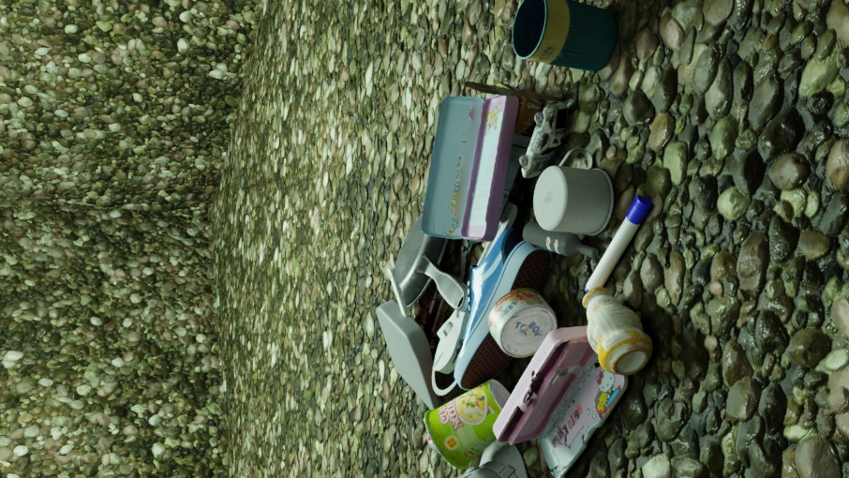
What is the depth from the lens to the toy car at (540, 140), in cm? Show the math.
Edge pixels: (558, 102), (530, 178)
Actual span across the view ≈ 10.9 cm
Span in pixels = sqrt((558 - 530)^2 + (178 - 102)^2) = 81 px
Focal length ≈ 860 px
Distance = focal length * actual span / span in pixels = 860 * 10.9 / 81 = 115.7 cm
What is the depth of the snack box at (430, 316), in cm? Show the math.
Edge pixels: (431, 279), (431, 354)
Actual span across the view ≈ 12.9 cm
Span in pixels = 354 - 279 = 75 px
Distance = focal length * actual span / span in pixels = 860 * 12.9 / 75 = 147.9 cm
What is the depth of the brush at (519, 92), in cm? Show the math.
Edge pixels: (464, 85), (563, 99)
Actual span across the view ≈ 13.2 cm
Span in pixels = sqrt((563 - 464)^2 + (99 - 85)^2) = 100 px
Distance = focal length * actual span / span in pixels = 860 * 13.2 / 100 = 113.5 cm
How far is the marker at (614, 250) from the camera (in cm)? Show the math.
Edge pixels: (646, 196), (585, 293)
Actual span across the view ≈ 13.5 cm
Span in pixels = sqrt((646 - 585)^2 + (293 - 196)^2) = 115 px
Distance = focal length * actual span / span in pixels = 860 * 13.5 / 115 = 101.0 cm
